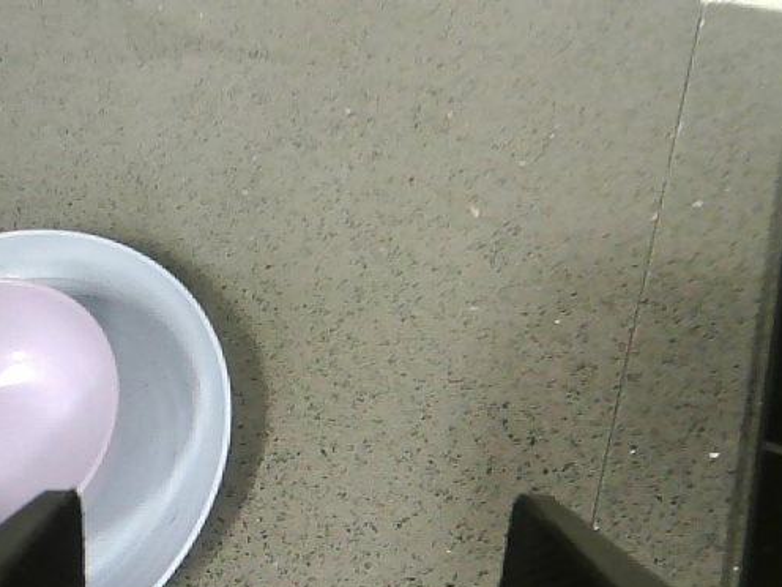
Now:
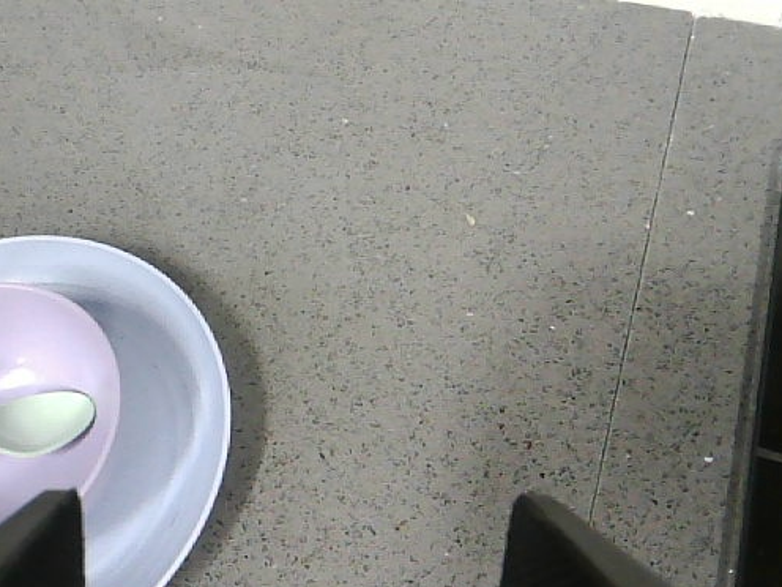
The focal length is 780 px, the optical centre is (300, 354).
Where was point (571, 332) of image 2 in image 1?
[576, 325]
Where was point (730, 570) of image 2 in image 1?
[735, 567]
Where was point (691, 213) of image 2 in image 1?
[699, 204]
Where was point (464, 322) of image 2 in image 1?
[467, 316]
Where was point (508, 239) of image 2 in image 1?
[513, 231]
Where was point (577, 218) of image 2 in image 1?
[583, 209]
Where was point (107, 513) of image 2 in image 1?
[107, 512]
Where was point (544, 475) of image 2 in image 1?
[548, 472]
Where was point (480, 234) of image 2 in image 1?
[484, 226]
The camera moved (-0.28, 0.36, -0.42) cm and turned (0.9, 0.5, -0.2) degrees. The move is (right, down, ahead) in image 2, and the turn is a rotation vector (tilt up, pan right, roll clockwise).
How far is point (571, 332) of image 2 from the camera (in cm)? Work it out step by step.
Match in image 1: (576, 325)
Lens distortion: small
With the camera's turn undone = (576, 325) rotated by (-0.9, -0.5, 0.2) degrees = (568, 338)
Disparity in y = 338 - 332 = 6 px, too small to triangulate
Depth by eye ≈ 38.1 cm
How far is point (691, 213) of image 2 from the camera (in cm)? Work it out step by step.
Match in image 1: (699, 204)
Lens distortion: small
With the camera's turn undone = (699, 204) rotated by (-0.9, -0.5, 0.2) degrees = (690, 219)
Disparity in y = 219 - 213 = 6 px, too small to triangulate
Depth by eye ≈ 40.9 cm
